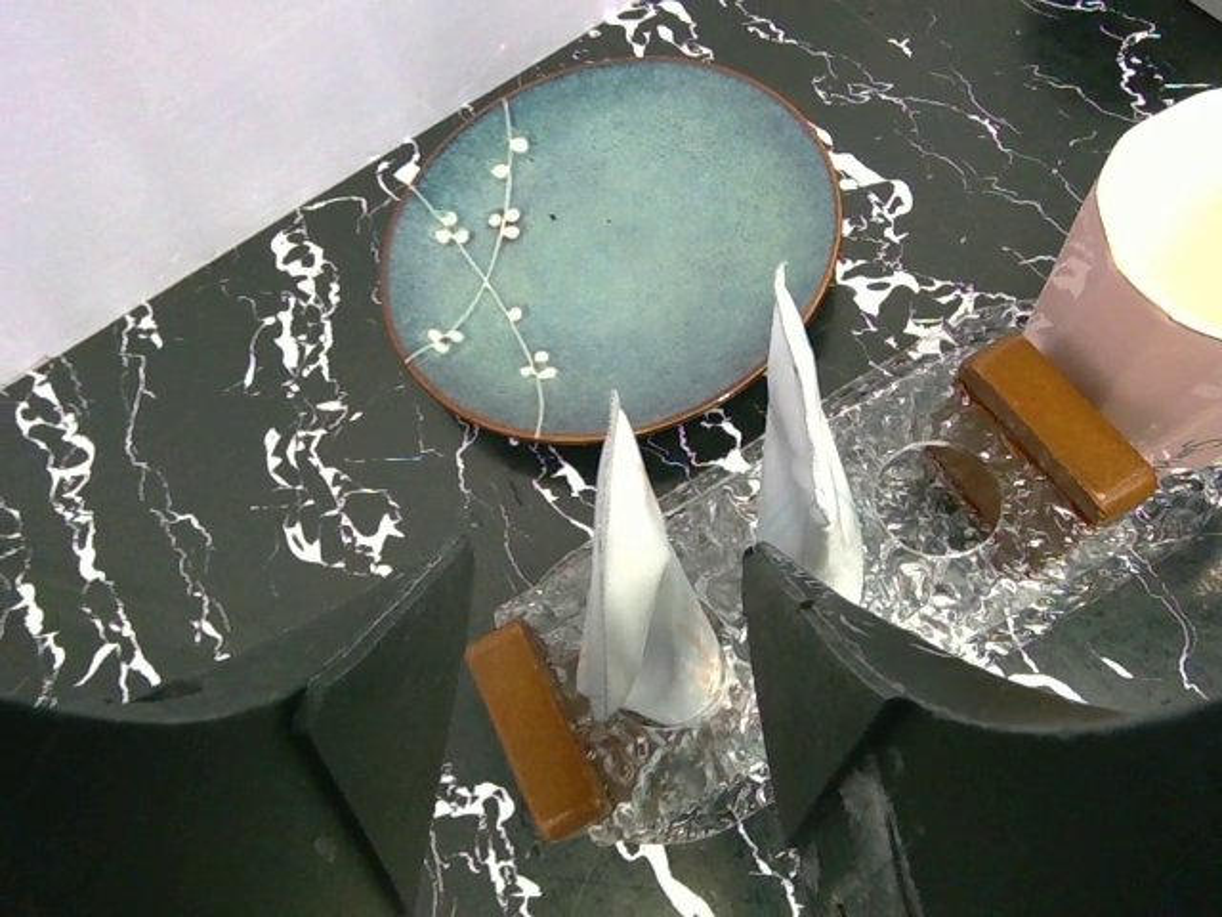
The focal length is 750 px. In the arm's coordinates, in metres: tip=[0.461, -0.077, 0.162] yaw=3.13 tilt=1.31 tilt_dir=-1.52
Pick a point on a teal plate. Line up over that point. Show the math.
Teal plate: pixel (587, 247)
Going straight down, the gripper lands at: (691, 681)
Gap right in the picture ≈ -0.042 m
Gap up in the picture ≈ 0.201 m
Picture right, in the arm's axes = (cos(yaw), sin(yaw)) = (cos(3.13), sin(3.13)) = (-1.000, 0.012)
Picture up, in the arm's axes = (-sin(yaw), cos(yaw)) = (-0.012, -1.000)
Move = gap right * picture right + gap up * picture up = -0.042 * (-1.000, 0.012) + 0.201 * (-0.012, -1.000) = (0.040, -0.202) m
New position = tip + move = (0.461, -0.077) + (0.040, -0.202) = (0.501, -0.279) m
Length of the move = sqrt(0.040^2 + (-0.202)^2) = 0.206 m
Already lined up (within 0.02 m)? 0.206 >= 0.02, so no
